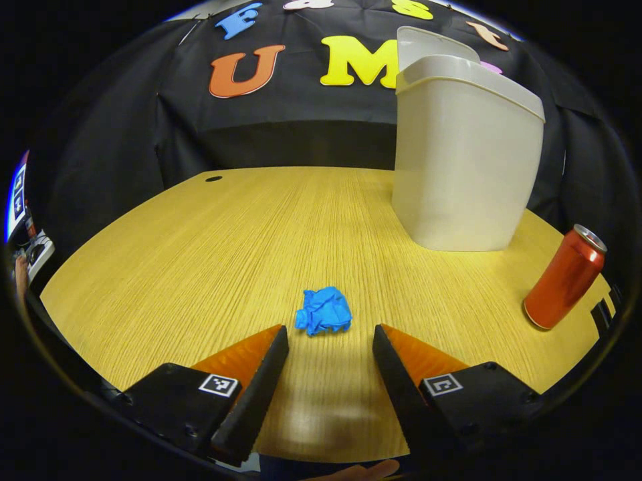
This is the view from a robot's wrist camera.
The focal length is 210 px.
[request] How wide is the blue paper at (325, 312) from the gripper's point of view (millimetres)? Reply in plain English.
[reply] About 37 millimetres across.
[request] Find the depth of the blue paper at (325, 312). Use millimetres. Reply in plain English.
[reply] It's 140 millimetres away.
